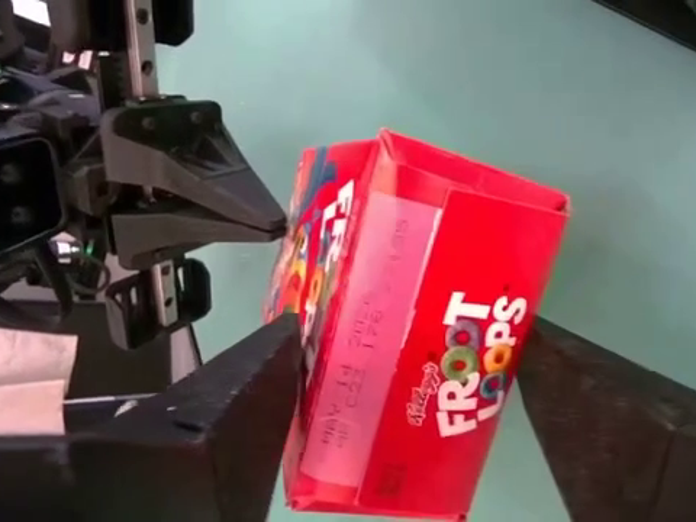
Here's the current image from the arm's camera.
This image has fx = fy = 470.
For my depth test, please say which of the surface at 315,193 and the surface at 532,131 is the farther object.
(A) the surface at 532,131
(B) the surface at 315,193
(A) the surface at 532,131
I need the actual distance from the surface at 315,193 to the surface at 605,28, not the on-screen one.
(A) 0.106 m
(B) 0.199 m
(A) 0.106 m
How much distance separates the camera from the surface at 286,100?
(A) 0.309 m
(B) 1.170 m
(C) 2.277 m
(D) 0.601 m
(A) 0.309 m
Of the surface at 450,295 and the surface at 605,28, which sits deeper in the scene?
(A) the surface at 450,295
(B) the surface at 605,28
(B) the surface at 605,28
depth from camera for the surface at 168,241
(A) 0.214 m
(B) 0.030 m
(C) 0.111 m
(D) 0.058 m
(A) 0.214 m
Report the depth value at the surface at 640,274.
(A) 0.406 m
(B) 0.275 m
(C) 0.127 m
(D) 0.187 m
(C) 0.127 m
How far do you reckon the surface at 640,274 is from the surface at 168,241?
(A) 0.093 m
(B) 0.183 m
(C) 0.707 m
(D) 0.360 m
(B) 0.183 m
